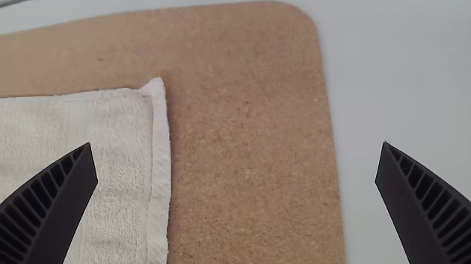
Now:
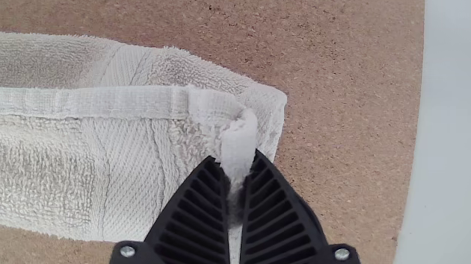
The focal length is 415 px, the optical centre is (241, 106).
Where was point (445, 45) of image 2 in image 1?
[354, 109]
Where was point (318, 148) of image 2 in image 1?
[252, 229]
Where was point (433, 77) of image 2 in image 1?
[347, 140]
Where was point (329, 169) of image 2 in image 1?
[265, 242]
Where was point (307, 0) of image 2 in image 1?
[221, 119]
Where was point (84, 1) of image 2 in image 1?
hidden
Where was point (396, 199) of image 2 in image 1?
[333, 250]
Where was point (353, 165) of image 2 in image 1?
[286, 234]
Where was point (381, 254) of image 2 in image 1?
out of view
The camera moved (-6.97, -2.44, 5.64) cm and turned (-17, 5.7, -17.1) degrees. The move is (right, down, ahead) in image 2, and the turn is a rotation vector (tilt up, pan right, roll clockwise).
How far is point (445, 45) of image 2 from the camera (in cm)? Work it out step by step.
Match in image 1: (354, 109)
Lens distortion: too large to triangulate
Depth by eye ≈ 23.3 cm
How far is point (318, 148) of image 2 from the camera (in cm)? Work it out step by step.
Match in image 1: (252, 229)
Lens distortion: too large to triangulate
Depth by eye ≈ 20.6 cm
